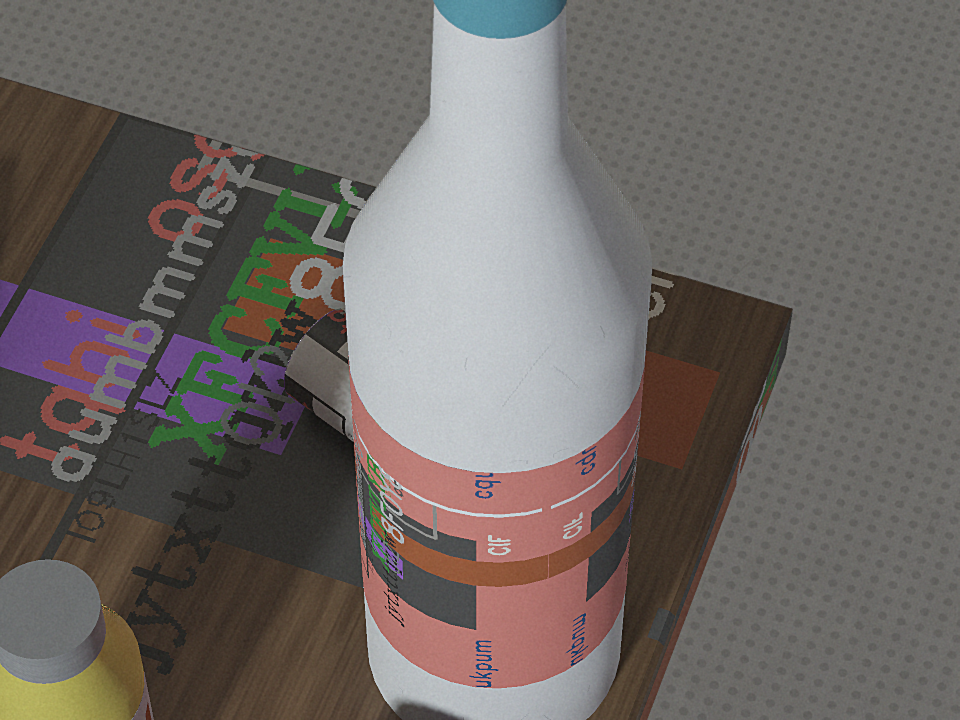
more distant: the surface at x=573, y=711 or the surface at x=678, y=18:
surface at x=678, y=18
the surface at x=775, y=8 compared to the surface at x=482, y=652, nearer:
surface at x=482, y=652
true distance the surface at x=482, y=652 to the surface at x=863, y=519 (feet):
2.8
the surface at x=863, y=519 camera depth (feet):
5.2
